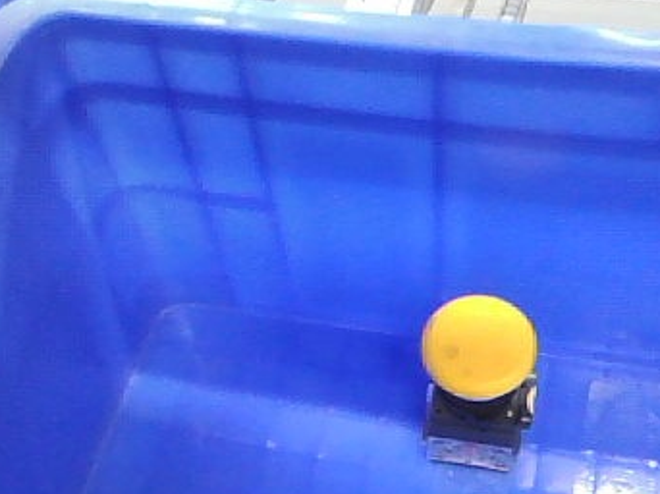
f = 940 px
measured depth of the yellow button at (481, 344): 30.8cm.
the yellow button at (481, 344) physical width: 3.7cm.
